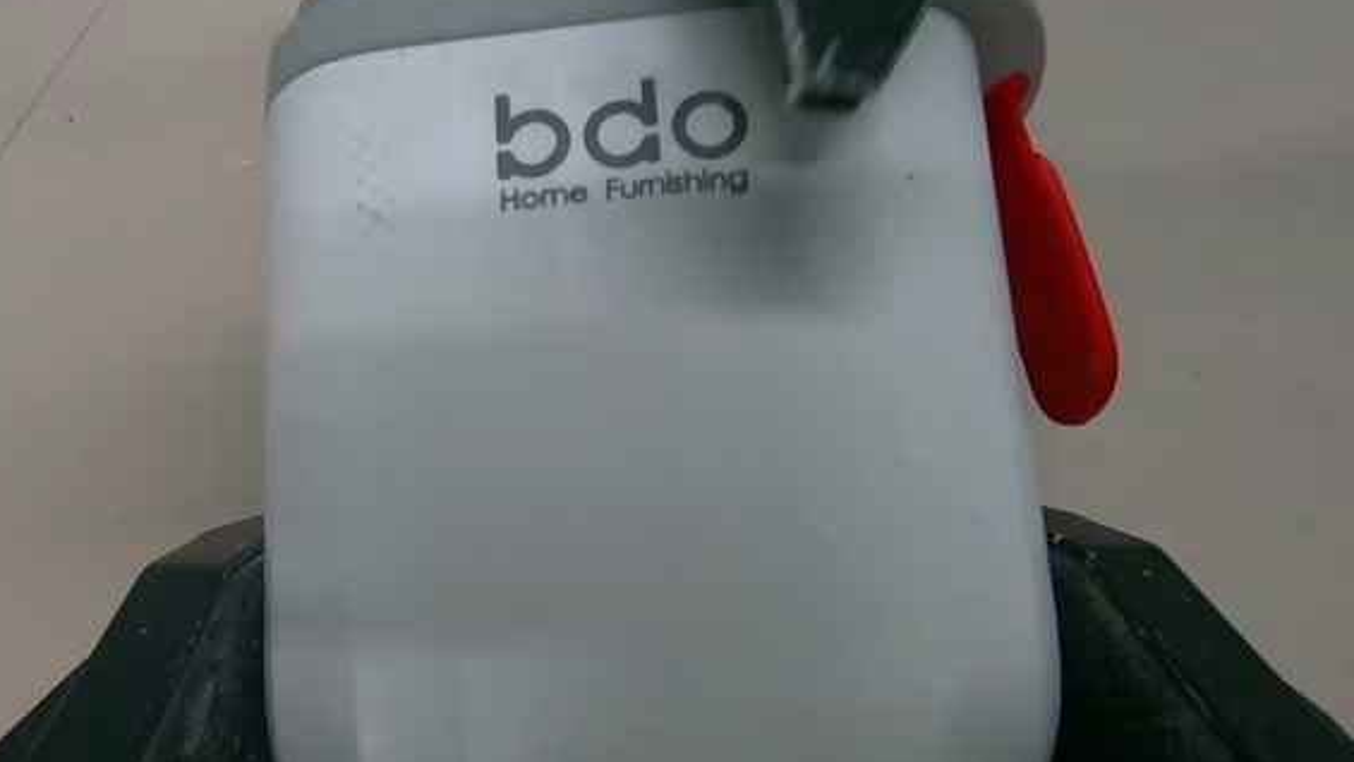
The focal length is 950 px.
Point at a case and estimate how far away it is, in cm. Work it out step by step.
Position in the image: (648, 494)
Edges: (266, 452), (1027, 431)
Size in pixels = sqrt((1027 - 266)**2 + (452 - 431)**2) = 761 px
True size ~ 5.7 cm
Depth = focal length * true size / size in pixels = 950 * 5.7 / 761 = 7.1 cm
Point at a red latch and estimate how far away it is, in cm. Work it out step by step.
Position in the image: (1055, 288)
Edges: (996, 82), (1089, 420)
Size in pixels = sqrt((1089 - 996)**2 + (420 - 82)**2) = 351 px
True size ~ 3.2 cm
Depth = focal length * true size / size in pixels = 950 * 3.2 / 351 = 8.7 cm
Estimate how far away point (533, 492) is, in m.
0.07
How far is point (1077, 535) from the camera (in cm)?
7.8
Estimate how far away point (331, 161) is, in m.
0.08
